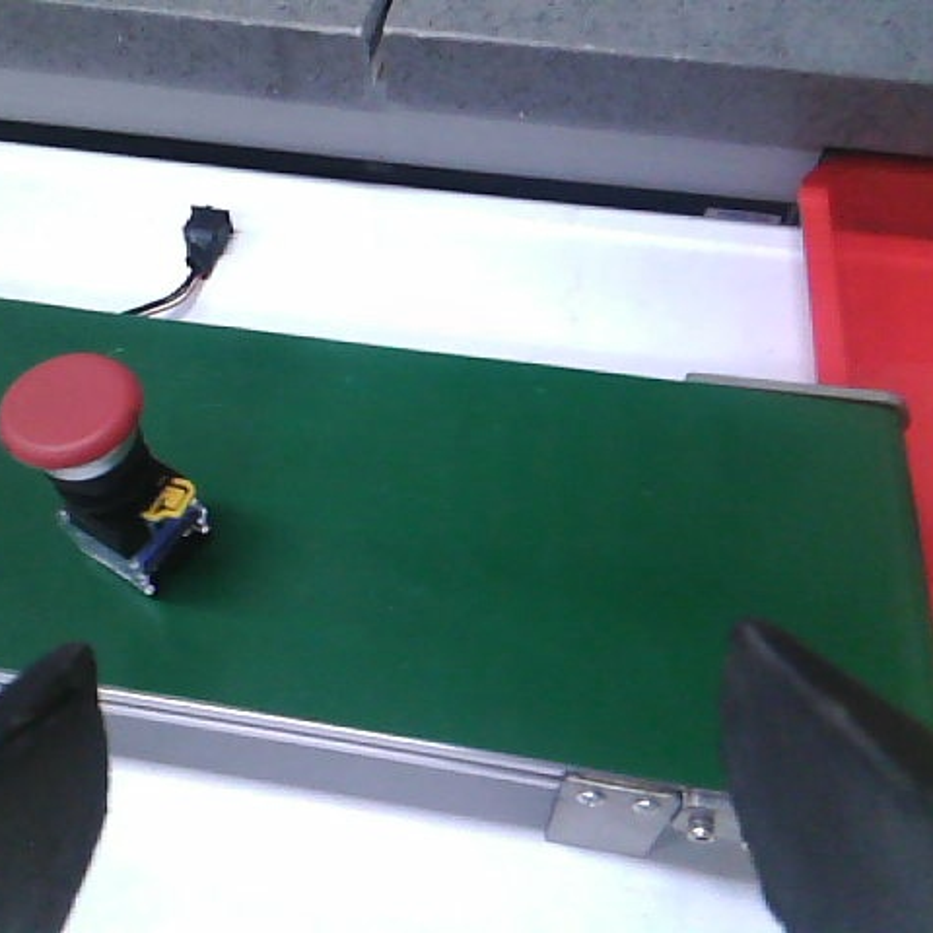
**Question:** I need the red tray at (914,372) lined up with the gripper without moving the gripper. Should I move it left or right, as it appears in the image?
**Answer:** left

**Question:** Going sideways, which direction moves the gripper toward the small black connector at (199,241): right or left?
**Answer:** left

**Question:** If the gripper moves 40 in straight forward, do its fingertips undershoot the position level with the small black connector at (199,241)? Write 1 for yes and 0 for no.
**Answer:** 0

